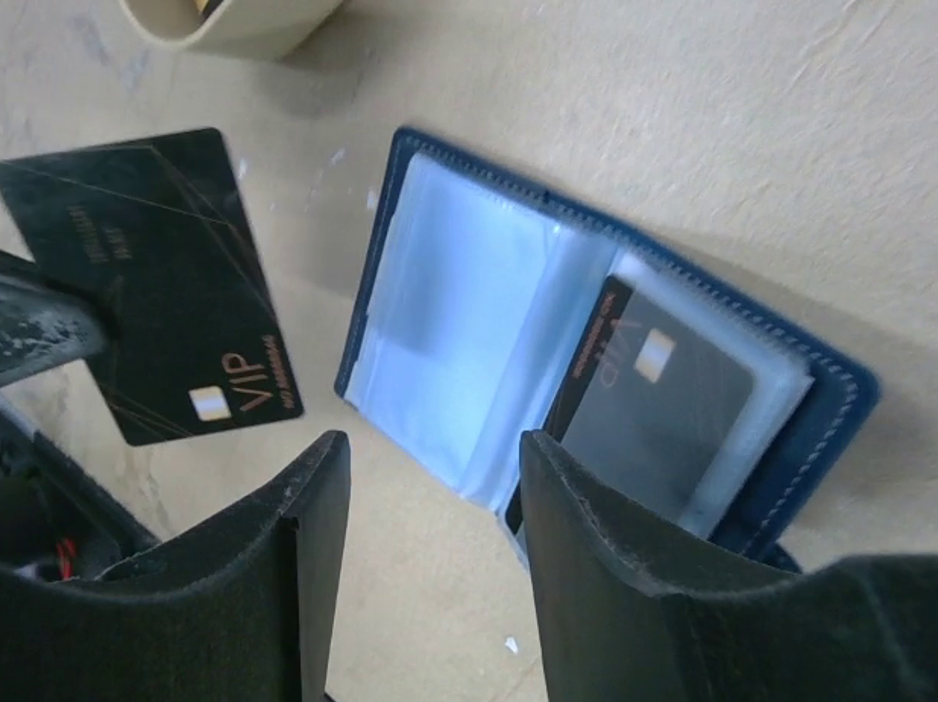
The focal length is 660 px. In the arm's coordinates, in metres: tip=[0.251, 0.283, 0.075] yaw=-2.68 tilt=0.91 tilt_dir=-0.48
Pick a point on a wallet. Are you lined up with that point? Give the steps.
Wallet: at (542, 325)
Where the gripper would land if lowered vertically: (544, 397)
Error right in the image ≈ -0.001 m
Error up in the image ≈ 0.021 m
Image right, in the arm's axes = (cos(yaw), sin(yaw)) = (cos(-2.68), sin(-2.68)) = (-0.895, -0.445)
Image up, in the arm's axes = (-sin(yaw), cos(yaw)) = (0.445, -0.895)
Move = error right * image right + error up * image up = -0.001 * (-0.895, -0.445) + 0.021 * (0.445, -0.895) = (0.010, -0.018) m
Goal = tip + move = (0.251, 0.283) + (0.010, -0.018) = (0.261, 0.265) m
Distance to move = sqrt(0.010^2 + (-0.018)^2) = 0.021 m
Lined up (within 0.02 m)? 0.021 >= 0.02, so no
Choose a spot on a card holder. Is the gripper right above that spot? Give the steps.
Card holder: at (492, 256)
Where the gripper would land if lowered vertically: (544, 397)
Error right in the image ≈ -0.017 m
Error up in the image ≈ 0.040 m
Image right, in the arm's axes = (cos(yaw), sin(yaw)) = (cos(-2.68), sin(-2.68)) = (-0.895, -0.445)
Image up, in the arm's axes = (-sin(yaw), cos(yaw)) = (0.445, -0.895)
Move = error right * image right + error up * image up = -0.017 * (-0.895, -0.445) + 0.040 * (0.445, -0.895) = (0.033, -0.028) m
Goal = tip + move = (0.251, 0.283) + (0.033, -0.028) = (0.284, 0.255) m
Distance to move = sqrt(0.033^2 + (-0.028)^2) = 0.043 m
Lined up (within 0.02 m)? 0.043 >= 0.02, so no
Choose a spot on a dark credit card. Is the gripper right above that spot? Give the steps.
Dark credit card: at (126, 211)
Where the gripper would land if lowered vertically: (544, 397)
Error right in the image ≈ -0.069 m
Error up in the image ≈ 0.052 m
Image right, in the arm's axes = (cos(yaw), sin(yaw)) = (cos(-2.68), sin(-2.68)) = (-0.895, -0.445)
Image up, in the arm's axes = (-sin(yaw), cos(yaw)) = (0.445, -0.895)
Move = error right * image right + error up * image up = -0.069 * (-0.895, -0.445) + 0.052 * (0.445, -0.895) = (0.085, -0.016) m
Goal = tip + move = (0.251, 0.283) + (0.085, -0.016) = (0.336, 0.267) m
Distance to move = sqrt(0.085^2 + (-0.016)^2) = 0.086 m
Lined up (within 0.02 m)? 0.086 >= 0.02, so no
